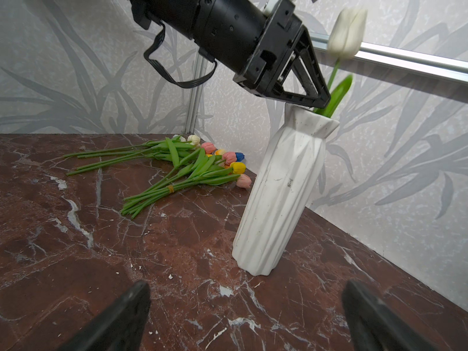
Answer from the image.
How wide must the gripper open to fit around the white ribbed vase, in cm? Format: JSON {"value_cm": 7.4}
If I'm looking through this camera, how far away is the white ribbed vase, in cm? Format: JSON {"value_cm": 23.9}
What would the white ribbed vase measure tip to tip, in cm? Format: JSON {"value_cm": 23.6}
